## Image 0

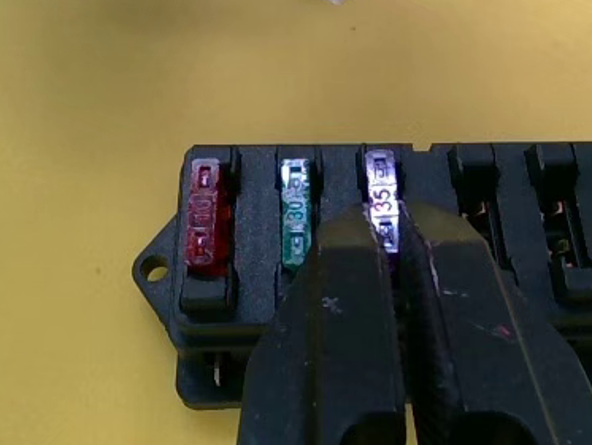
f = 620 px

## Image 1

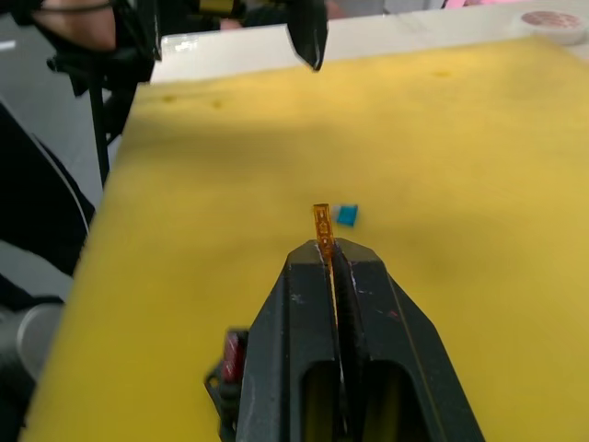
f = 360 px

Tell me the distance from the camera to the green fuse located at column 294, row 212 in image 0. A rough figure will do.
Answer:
About 11 centimeters
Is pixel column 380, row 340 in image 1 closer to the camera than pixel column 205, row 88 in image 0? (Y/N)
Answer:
Y
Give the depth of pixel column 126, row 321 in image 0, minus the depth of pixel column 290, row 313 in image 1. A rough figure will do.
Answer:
7 centimeters
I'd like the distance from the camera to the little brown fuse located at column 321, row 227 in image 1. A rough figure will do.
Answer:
About 11 centimeters
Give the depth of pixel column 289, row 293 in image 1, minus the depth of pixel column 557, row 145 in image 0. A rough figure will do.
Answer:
-5 centimeters
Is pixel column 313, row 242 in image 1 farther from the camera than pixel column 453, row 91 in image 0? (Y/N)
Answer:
N
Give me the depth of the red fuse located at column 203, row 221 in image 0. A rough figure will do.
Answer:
About 11 centimeters
